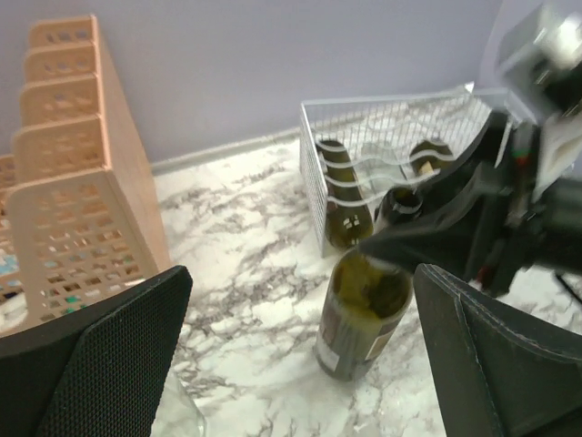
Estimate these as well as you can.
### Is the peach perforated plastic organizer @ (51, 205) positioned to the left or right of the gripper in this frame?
Pretty sure it's left.

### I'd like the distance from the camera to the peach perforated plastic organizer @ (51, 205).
That's 33.8cm.

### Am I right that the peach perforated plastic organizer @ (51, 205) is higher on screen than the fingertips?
Yes.

